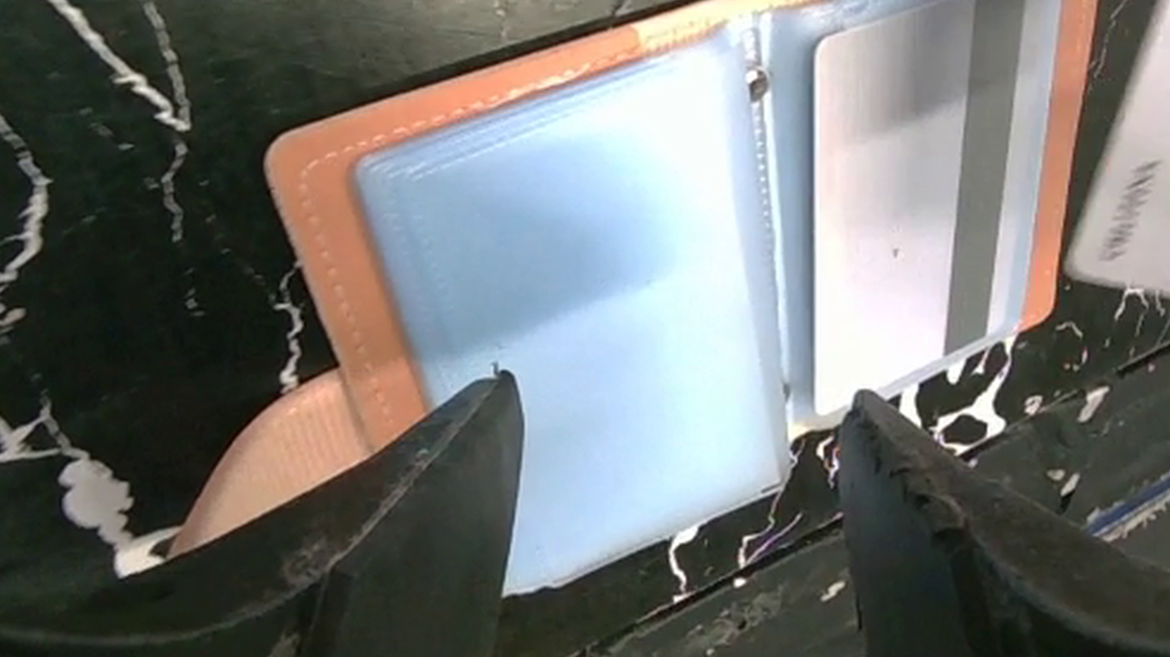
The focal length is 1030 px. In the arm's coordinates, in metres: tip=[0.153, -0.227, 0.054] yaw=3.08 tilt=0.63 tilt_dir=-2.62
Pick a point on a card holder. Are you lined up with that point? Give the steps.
Card holder: pixel (710, 217)
Going straight down, the gripper lands at: (573, 298)
Error right in the picture ≈ 0.027 m
Error up in the picture ≈ 0.008 m
Picture right, in the arm's axes = (cos(yaw), sin(yaw)) = (cos(3.08), sin(3.08)) = (-0.998, 0.062)
Picture up, in the arm's axes = (-sin(yaw), cos(yaw)) = (-0.062, -0.998)
Move = error right × picture right + error up × picture up = 0.027 × (-0.998, 0.062) + 0.008 × (-0.062, -0.998) = (-0.027, -0.006) m
New position = tip + move = (0.153, -0.227) + (-0.027, -0.006) = (0.126, -0.233) m
Distance to move = √((-0.027)² + (-0.006)²) = 0.028 m
Lined up (within 0.02 m)? 0.028 ≥ 0.02, so no
